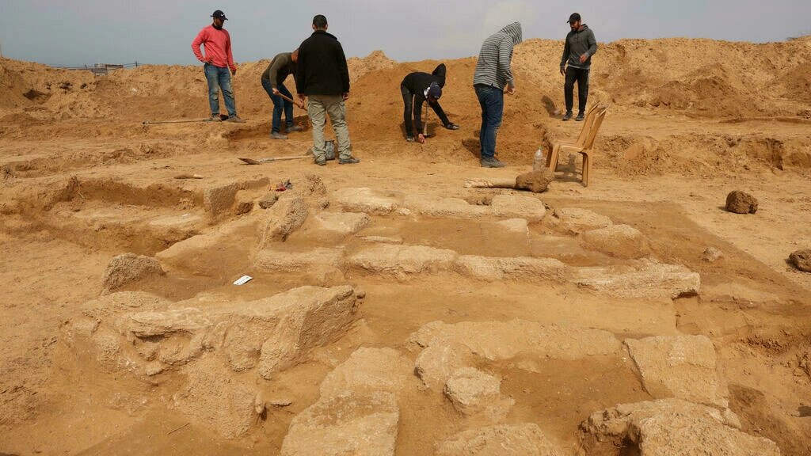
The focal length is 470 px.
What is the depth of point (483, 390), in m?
2.07
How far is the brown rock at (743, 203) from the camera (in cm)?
455.9
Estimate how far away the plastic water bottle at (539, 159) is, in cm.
565.2
